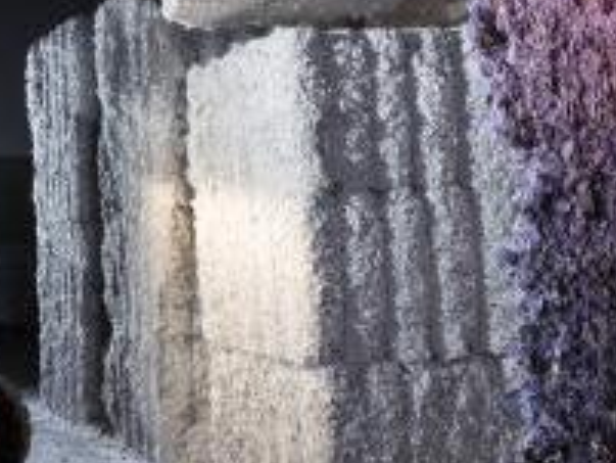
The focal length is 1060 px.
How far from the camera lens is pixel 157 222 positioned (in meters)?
5.71

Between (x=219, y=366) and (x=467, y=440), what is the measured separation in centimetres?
122

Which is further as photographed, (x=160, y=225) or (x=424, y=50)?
(x=160, y=225)

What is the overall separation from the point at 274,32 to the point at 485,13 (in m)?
2.68

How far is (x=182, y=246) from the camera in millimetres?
5715

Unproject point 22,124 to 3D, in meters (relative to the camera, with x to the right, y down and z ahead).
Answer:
(-3.63, -1.36, 13.11)

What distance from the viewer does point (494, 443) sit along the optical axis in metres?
4.41

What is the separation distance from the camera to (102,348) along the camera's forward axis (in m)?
6.89

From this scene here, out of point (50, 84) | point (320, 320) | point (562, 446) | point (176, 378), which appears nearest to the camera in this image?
point (562, 446)

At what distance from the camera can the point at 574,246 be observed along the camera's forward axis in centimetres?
154

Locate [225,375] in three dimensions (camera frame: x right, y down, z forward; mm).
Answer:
(-401, 659, 4976)

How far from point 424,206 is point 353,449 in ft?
3.20

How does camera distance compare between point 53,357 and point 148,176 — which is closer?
point 148,176

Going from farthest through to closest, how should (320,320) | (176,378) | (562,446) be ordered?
1. (176,378)
2. (320,320)
3. (562,446)

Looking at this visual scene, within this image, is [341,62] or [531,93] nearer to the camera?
[531,93]

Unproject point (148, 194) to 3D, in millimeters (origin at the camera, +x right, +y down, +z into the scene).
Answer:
(-877, -198, 5758)

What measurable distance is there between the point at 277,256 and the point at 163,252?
144cm

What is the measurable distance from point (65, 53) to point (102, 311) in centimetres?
170

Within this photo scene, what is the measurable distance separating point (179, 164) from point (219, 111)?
2.82 ft

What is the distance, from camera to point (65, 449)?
20.2 ft

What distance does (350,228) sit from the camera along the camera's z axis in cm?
426

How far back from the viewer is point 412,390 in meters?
4.28

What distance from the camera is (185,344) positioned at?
18.7 ft
